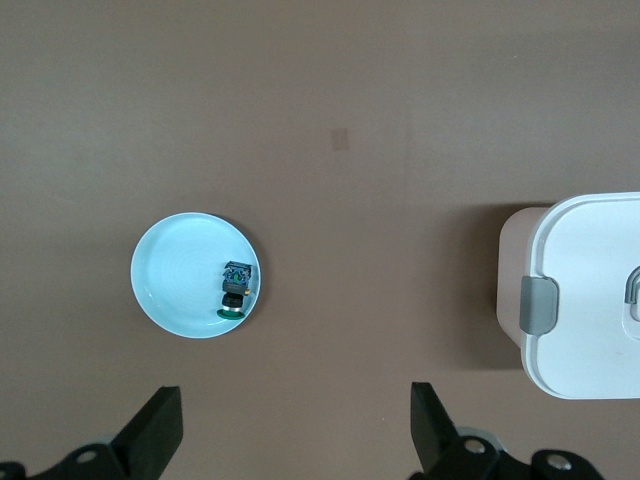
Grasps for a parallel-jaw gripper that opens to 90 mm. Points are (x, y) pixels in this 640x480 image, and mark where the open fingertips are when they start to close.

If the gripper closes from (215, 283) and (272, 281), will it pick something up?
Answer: Yes

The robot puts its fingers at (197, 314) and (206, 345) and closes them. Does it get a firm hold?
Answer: Yes

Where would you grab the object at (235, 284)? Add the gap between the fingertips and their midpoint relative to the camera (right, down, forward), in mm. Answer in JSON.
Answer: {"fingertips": [[217, 300], [241, 329]], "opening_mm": 56, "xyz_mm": [-137, 105, 572]}

